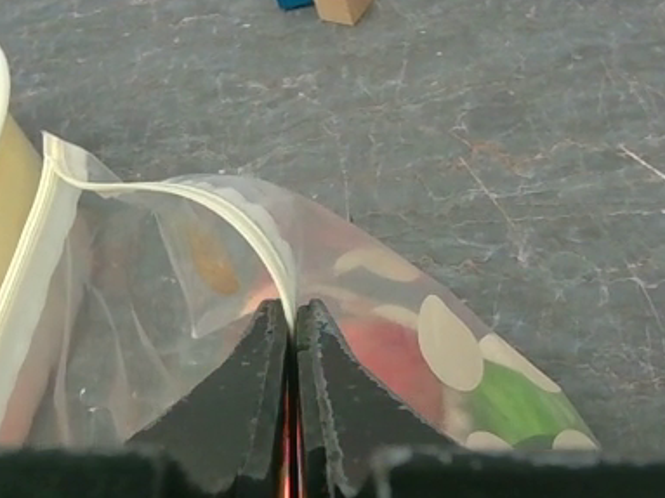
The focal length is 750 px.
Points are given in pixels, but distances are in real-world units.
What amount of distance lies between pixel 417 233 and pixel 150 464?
40.0 centimetres

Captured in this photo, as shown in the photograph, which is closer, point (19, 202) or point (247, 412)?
point (247, 412)

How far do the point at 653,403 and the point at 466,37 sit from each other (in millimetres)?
271

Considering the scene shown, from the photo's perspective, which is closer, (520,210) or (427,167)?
(520,210)

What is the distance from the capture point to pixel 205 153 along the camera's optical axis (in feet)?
1.671

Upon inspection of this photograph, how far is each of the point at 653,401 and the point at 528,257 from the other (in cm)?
9.5

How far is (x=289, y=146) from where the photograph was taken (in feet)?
1.618

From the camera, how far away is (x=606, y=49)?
1.539 ft

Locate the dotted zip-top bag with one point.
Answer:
(143, 280)

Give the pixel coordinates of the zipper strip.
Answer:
[9,306]

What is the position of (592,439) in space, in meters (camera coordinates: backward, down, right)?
(-0.343, 0.085, 0.116)

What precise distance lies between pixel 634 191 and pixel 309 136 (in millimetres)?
201

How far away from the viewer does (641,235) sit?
395 millimetres

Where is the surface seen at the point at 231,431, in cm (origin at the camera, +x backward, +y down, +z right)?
(-8.3, 2.0, -1.1)

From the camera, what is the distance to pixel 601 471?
34 millimetres

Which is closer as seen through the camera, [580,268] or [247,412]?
[247,412]

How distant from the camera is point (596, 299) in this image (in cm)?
38.1

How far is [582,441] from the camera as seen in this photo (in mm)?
339

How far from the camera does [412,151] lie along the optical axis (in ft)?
1.520
